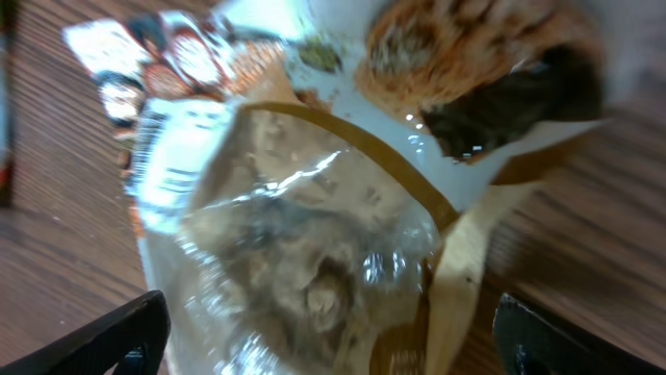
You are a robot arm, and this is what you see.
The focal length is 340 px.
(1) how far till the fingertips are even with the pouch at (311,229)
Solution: Roughly 0.8 inches ahead of the tips.
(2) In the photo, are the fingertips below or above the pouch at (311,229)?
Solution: The fingertips appear below the pouch at (311,229) in the photo.
